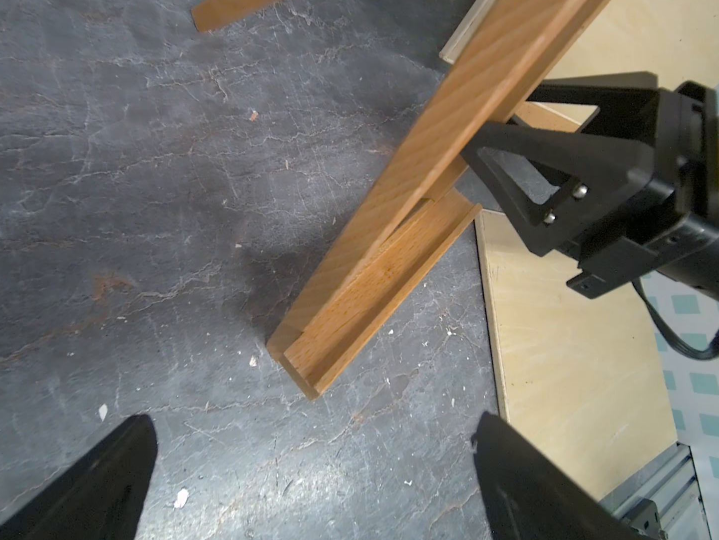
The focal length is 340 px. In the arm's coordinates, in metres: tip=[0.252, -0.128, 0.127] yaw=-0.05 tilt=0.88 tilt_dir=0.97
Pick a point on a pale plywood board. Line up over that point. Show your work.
Pale plywood board: at (581, 386)
Where the gripper would land: (206, 387)
Error right in the picture ≈ 0.427 m
Error up in the picture ≈ -0.031 m
Picture right, in the arm's axes = (cos(yaw), sin(yaw)) = (cos(-0.05), sin(-0.05)) = (0.999, -0.050)
Picture up, in the arm's axes = (-sin(yaw), cos(yaw)) = (0.050, 0.999)
Move = error right × picture right + error up × picture up = 0.427 × (0.999, -0.050) + (-0.031) × (0.050, 0.999) = (0.425, -0.052) m
Target = tip + move = (0.252, -0.128) + (0.425, -0.052) = (0.677, -0.180) m
Distance to move = √(0.425² + (-0.052)²) = 0.428 m
Lined up before the move (within 0.02 m)? 0.428 ≥ 0.02, so no
